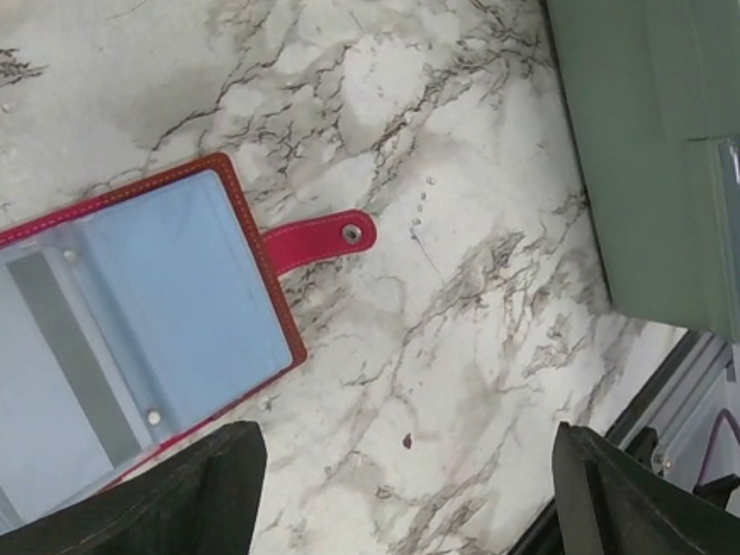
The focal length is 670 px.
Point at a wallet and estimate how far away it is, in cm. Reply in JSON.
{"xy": [63, 347], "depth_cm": 24.1}
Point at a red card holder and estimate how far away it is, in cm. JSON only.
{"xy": [289, 246], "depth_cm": 31.7}
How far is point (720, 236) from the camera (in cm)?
45.1
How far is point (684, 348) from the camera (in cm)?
71.1
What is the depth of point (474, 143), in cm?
41.8
